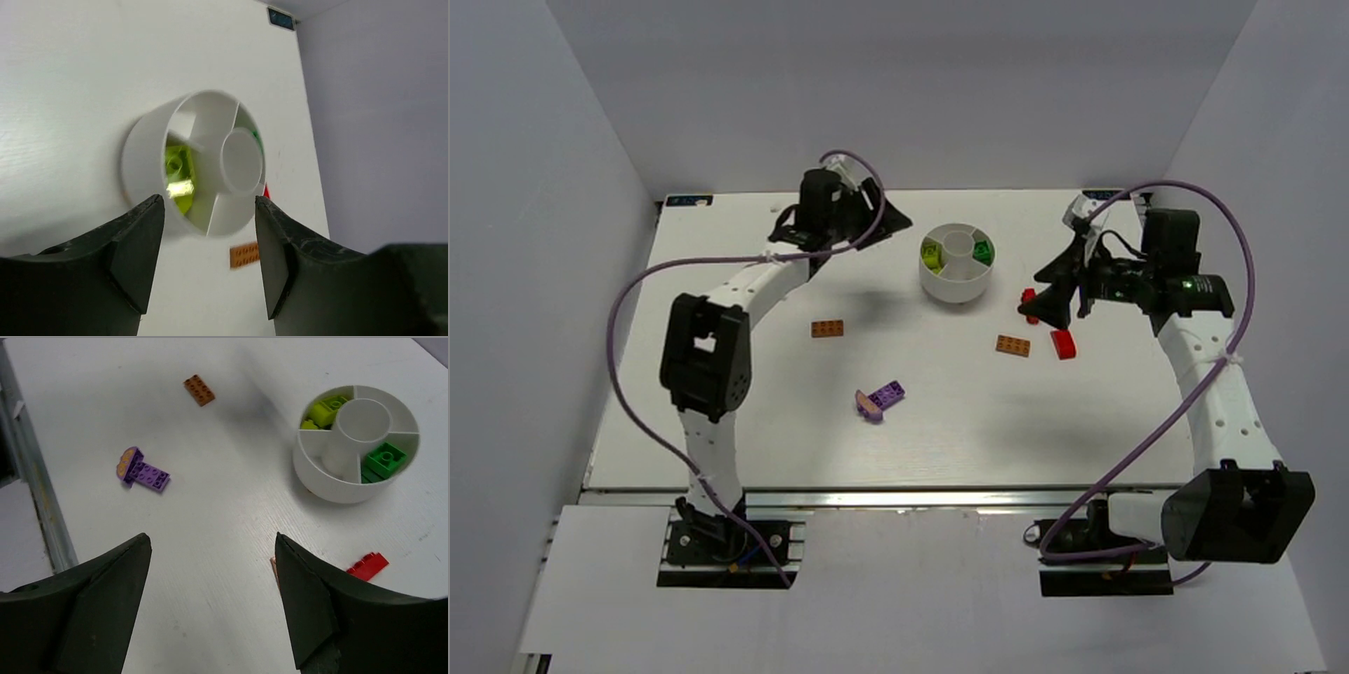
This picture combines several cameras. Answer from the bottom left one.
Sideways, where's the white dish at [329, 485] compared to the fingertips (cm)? 13.9 cm right
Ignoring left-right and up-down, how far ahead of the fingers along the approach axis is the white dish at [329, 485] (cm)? Around 16.4 cm
